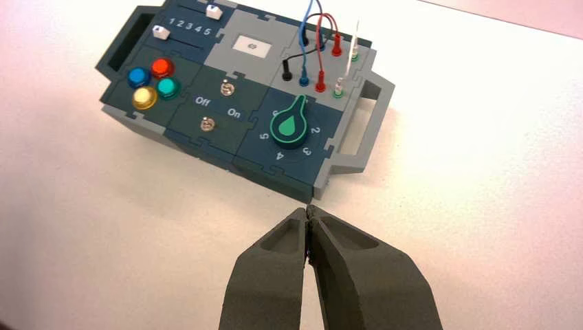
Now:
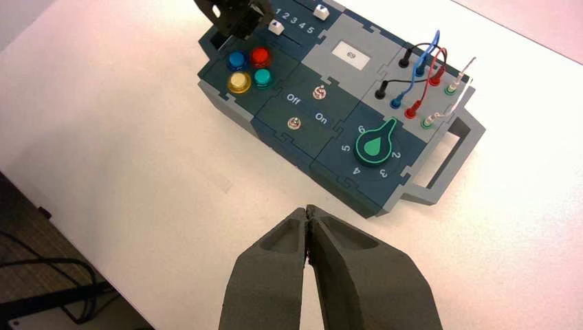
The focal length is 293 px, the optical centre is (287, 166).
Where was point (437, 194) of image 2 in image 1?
[365, 158]
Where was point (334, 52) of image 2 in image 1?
[235, 47]
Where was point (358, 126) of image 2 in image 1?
[272, 111]
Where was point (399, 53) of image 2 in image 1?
[298, 34]
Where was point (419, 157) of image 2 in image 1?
[338, 126]
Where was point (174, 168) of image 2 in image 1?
[104, 205]
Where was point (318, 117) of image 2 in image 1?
[231, 112]
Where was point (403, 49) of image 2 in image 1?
[300, 29]
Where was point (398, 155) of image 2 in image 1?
[317, 129]
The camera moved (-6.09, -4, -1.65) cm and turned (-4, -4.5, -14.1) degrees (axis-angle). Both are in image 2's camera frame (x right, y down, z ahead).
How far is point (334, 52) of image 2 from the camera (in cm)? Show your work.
In image 1: (235, 47)
Lens distortion: small
Corrected for the turn = (235, 47) rotated by (4, 4.5, 14.1) degrees = (291, 17)
Shift in x = 291 - 334 = -43 px
Pixels from centre = 291 - 287 = 4 px
Depth = (focal length · move right - pixels from centre · move ahead) / shift = (293 · (-6.09) - 4 · (-1.65)) / (-43) = (-1784.37 - (-6.6)) / (-43) = -1777.77 / (-43) = 41.3 cm
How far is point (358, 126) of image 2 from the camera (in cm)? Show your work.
In image 1: (272, 111)
Lens distortion: small
Corrected for the turn = (272, 111) rotated by (4, 4.5, 14.1) degrees = (311, 90)
Shift in x = 311 - 358 = -47 px
Pixels from centre = 311 - 287 = 24 px
Depth = (focal length · move right - pixels from centre · move ahead) / shift = (293 · (-6.09) - 24 · (-1.65)) / (-47) = (-1784.37 - (-39.6)) / (-47) = -1744.77 / (-47) = 37.1 cm
